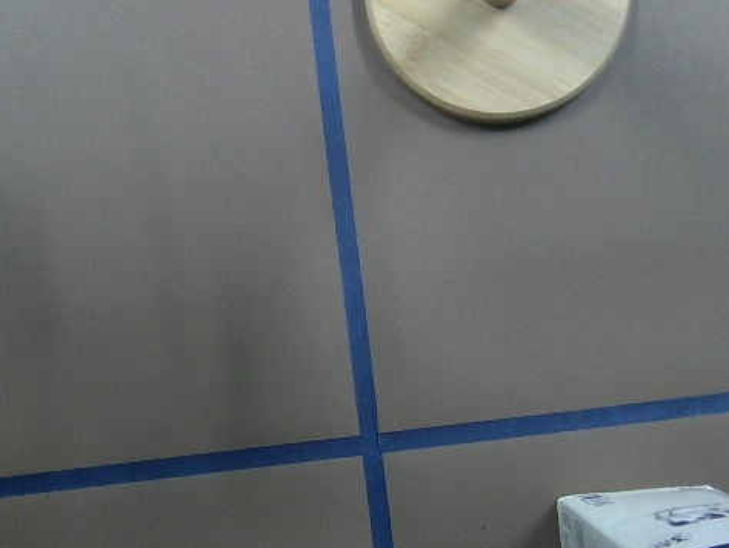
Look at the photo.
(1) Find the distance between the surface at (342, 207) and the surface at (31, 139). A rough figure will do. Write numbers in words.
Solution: one hundred fifty-four millimetres
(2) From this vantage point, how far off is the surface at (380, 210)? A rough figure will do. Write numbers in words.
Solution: three hundred forty-seven millimetres
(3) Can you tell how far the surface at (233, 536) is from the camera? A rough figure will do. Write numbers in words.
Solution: three hundred thirty-three millimetres
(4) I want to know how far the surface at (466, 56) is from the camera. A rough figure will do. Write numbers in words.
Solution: three hundred forty-three millimetres
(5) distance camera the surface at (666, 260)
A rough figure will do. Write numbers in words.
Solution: three hundred forty-nine millimetres
